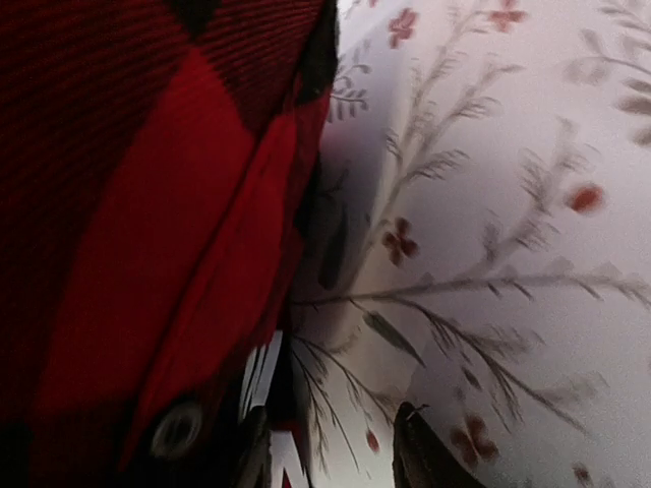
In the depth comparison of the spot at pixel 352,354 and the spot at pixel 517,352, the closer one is the spot at pixel 517,352.
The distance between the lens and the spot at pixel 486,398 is 7.3 cm.
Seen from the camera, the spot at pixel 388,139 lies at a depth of 11.3 cm.
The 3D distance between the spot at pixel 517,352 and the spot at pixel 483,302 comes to 1.5 cm.
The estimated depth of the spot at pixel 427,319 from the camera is 9.3 cm.
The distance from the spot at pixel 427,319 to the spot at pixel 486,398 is 2.8 cm.
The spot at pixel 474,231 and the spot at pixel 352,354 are 6.3 cm apart.
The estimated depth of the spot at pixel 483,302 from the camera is 7.8 cm.
